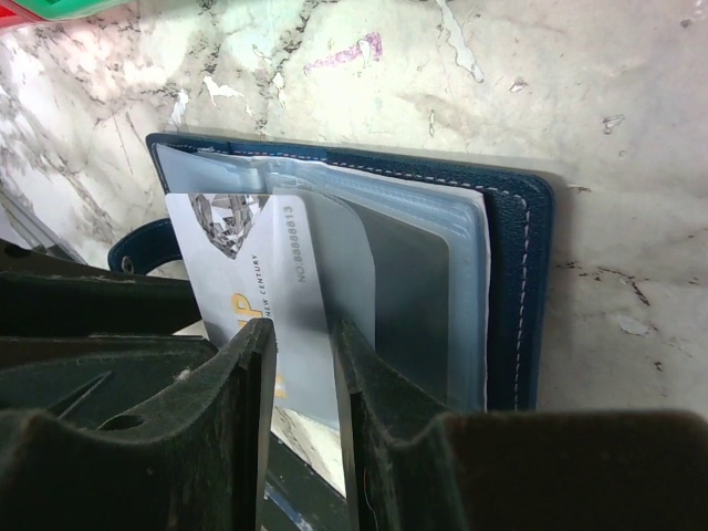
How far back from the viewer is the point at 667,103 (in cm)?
7.4

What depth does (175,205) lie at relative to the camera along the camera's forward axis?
0.161 metres

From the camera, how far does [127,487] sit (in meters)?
0.046

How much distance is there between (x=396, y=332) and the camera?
0.128m

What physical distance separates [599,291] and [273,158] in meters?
0.089

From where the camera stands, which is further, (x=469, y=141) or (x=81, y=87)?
(x=81, y=87)

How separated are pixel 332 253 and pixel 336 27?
0.057 m

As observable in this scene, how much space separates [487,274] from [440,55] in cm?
4.4

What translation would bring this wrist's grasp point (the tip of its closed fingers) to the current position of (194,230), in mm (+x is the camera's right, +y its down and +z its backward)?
(-40, -32, -13)

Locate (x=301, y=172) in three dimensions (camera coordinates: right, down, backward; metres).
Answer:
(-0.014, -0.025, -0.130)

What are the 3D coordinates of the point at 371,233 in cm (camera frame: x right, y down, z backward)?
(0.4, -0.8, -12.0)

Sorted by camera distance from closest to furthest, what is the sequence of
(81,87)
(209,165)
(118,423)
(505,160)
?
1. (118,423)
2. (505,160)
3. (209,165)
4. (81,87)

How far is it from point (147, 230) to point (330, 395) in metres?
0.102

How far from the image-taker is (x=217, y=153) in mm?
154

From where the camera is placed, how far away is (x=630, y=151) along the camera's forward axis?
80 mm

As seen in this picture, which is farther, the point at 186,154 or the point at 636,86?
the point at 186,154

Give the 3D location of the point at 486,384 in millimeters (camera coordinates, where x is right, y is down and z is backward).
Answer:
(31, 28, -114)

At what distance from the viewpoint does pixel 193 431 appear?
0.063 meters

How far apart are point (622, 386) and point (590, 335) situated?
12 millimetres

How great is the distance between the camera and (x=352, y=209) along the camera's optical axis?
0.398 feet

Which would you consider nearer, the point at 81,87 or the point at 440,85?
the point at 440,85

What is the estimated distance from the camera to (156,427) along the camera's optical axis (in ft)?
0.215

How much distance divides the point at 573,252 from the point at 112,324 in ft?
0.558

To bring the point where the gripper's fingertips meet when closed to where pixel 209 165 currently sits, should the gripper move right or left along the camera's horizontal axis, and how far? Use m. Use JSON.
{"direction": "left", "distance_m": 0.032}

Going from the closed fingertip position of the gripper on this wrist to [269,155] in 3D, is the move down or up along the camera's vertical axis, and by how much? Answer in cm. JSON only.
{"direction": "up", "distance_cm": 5.2}

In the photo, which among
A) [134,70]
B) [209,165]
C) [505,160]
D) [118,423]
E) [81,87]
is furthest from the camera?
[81,87]

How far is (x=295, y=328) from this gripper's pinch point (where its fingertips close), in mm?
12
